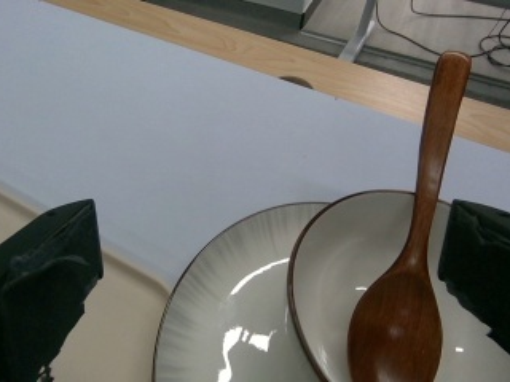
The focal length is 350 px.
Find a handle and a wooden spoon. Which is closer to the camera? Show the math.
Handle: pixel (453, 66), depth ≈ 17.7 cm
Wooden spoon: pixel (394, 338), depth ≈ 15.1 cm
Compare the depths: 15.1 < 17.7
Answer: wooden spoon
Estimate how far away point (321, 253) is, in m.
0.18
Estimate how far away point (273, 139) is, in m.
0.30
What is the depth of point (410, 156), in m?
0.29
